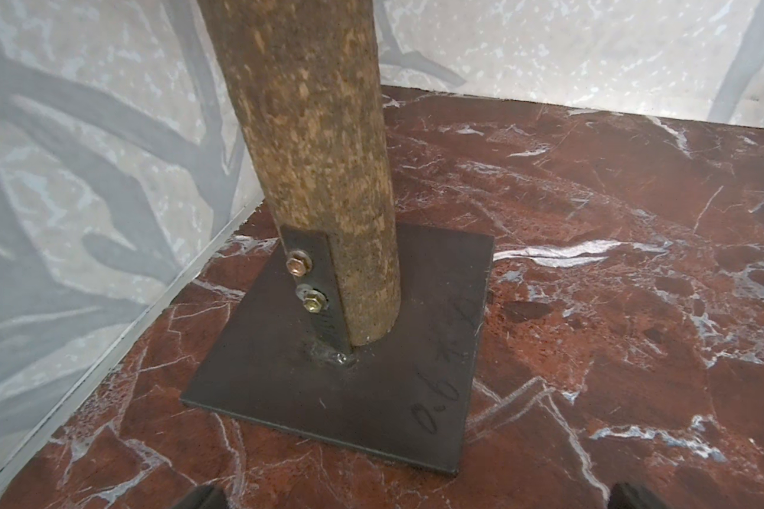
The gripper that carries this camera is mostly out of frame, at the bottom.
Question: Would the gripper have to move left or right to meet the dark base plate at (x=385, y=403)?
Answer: left

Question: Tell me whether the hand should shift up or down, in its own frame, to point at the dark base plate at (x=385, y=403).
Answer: down

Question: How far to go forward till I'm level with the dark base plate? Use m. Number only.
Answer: 0.08

